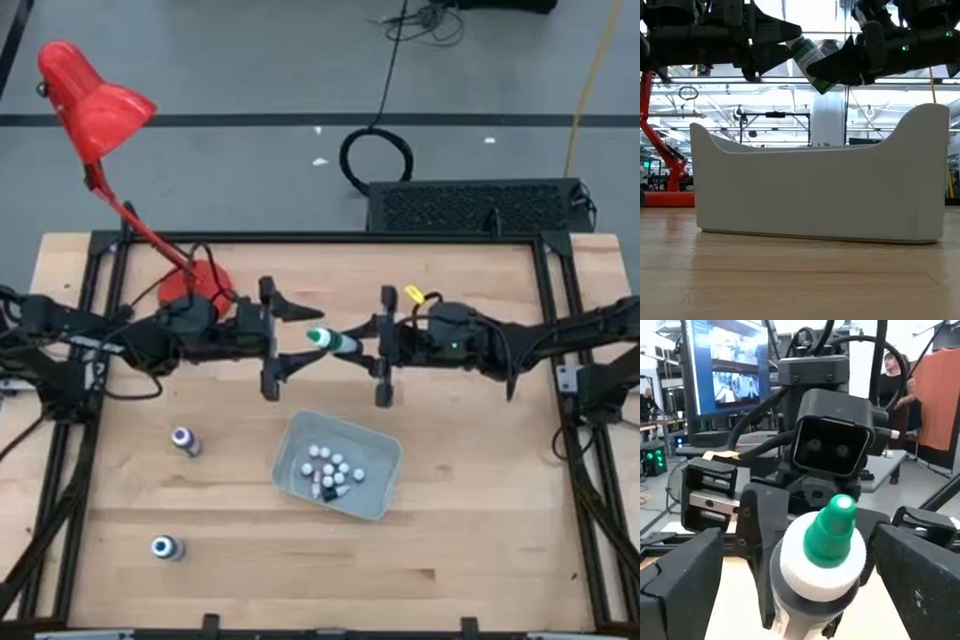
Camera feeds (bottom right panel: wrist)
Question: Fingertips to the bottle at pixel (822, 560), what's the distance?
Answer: 0.6 in

